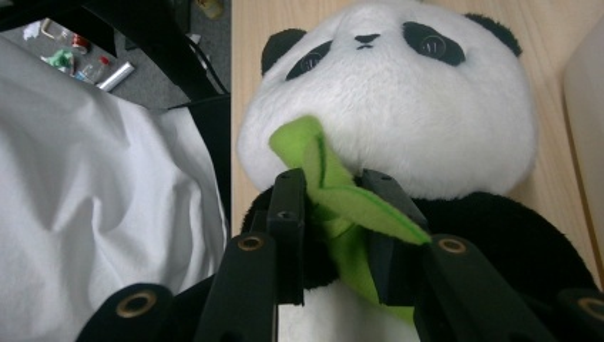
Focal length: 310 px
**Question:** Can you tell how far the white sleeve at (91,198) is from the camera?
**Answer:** Approximately 28.1 cm

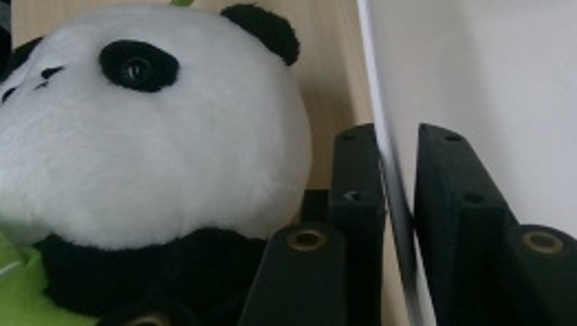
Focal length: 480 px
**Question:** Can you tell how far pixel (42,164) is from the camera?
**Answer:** Approximately 15.3 cm

